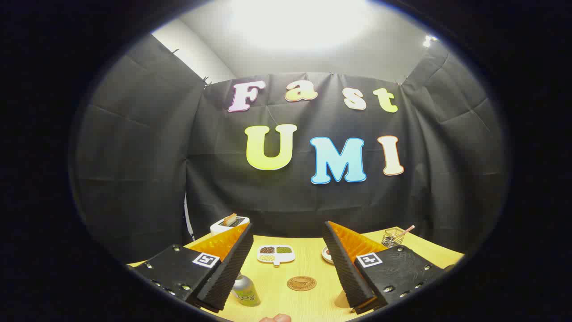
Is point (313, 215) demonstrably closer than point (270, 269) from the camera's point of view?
No

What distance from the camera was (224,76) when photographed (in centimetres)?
121.9

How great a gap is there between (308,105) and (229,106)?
0.531 meters

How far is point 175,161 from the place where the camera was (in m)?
0.723

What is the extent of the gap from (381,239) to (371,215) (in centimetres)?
21.2

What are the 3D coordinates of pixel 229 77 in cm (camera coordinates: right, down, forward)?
(-72.0, -120.8, 129.8)

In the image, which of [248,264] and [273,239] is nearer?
[248,264]

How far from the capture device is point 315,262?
439mm

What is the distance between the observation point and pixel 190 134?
848 mm

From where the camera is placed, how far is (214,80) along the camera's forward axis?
1.084 m

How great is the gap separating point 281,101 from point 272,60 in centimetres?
92.3

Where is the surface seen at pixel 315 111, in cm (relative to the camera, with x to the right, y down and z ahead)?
(15.0, -39.1, 82.9)

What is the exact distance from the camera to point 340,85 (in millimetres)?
855

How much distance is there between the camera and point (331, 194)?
2.524ft

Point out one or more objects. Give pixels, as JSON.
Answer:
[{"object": "person", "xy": [276, 319]}]

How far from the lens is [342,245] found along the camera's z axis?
0.299ft

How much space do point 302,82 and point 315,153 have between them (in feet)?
1.976

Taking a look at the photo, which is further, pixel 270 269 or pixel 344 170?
pixel 344 170
